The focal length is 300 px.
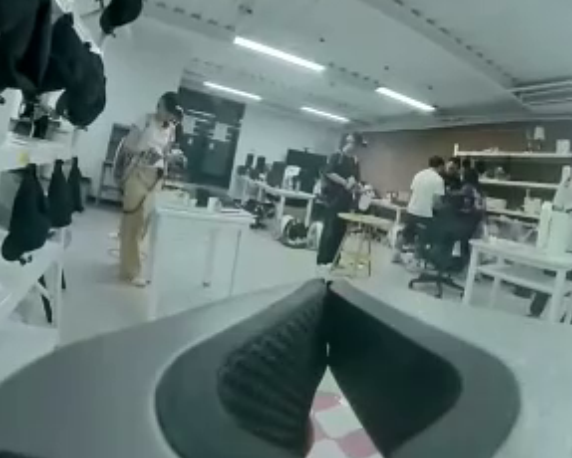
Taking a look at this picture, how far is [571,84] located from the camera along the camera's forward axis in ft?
8.21

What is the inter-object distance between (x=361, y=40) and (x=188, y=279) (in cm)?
323.9

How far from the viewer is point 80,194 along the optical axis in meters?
1.16

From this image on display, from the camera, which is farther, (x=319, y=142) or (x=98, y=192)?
(x=319, y=142)

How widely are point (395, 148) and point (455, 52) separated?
2504mm

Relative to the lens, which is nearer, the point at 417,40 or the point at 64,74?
the point at 64,74

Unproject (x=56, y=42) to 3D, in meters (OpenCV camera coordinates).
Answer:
(-0.586, -0.409, 0.557)

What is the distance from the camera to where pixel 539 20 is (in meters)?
1.73

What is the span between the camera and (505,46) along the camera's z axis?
235.8cm

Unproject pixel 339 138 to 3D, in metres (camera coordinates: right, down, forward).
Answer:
(0.909, -1.515, 4.866)

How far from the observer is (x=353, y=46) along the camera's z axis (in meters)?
3.25

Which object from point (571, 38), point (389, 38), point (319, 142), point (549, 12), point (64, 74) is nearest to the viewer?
point (64, 74)

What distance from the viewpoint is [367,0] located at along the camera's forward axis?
2.03m

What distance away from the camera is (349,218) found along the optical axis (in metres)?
3.26

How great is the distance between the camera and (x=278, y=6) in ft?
8.71

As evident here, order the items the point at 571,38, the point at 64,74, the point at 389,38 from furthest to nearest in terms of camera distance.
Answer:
the point at 389,38
the point at 571,38
the point at 64,74

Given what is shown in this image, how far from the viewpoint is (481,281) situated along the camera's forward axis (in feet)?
11.95

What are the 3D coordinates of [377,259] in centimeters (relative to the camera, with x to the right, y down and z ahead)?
(127.9, 47.0, 424.4)

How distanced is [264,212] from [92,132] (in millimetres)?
2930

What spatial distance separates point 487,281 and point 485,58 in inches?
115.45

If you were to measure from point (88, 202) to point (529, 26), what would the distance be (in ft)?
19.65

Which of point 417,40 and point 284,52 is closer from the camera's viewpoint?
point 417,40

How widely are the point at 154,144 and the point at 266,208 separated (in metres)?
2.94
